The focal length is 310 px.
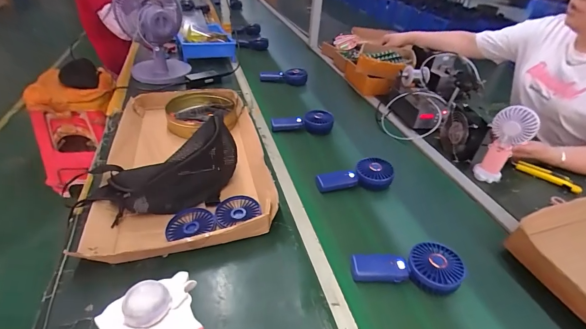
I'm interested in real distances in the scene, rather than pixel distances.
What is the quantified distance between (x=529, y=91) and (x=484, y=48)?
237mm

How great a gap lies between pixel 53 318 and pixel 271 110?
91.1 centimetres

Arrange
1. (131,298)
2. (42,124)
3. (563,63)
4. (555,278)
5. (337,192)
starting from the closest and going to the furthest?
1. (131,298)
2. (555,278)
3. (337,192)
4. (563,63)
5. (42,124)

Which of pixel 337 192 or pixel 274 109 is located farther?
pixel 274 109

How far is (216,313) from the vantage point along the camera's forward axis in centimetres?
45.1

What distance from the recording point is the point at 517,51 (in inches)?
40.19

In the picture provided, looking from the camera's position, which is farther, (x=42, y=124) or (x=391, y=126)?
(x=42, y=124)

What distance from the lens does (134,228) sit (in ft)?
1.838

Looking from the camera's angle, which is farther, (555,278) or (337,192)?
(337,192)

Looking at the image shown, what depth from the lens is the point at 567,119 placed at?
2.954 feet

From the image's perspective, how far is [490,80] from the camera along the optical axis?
3.759 ft

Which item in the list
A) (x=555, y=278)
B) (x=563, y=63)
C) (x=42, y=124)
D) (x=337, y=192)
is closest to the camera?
(x=555, y=278)

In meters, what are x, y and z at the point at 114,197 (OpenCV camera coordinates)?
(-0.323, 0.059, 0.555)

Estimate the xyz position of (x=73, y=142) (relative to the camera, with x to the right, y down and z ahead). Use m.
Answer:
(-1.071, -0.109, 1.500)

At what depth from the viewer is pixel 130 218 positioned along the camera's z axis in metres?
0.570

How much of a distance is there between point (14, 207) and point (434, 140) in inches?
71.19

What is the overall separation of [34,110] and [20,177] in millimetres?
430

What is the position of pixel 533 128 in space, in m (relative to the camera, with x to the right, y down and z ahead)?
(0.526, -0.078, 0.671)

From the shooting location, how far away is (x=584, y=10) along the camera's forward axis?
31.58 inches

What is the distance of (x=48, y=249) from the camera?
1.438 meters

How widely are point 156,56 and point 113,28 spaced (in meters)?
0.469

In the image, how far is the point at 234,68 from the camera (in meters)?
1.161

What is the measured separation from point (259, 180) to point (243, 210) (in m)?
0.070
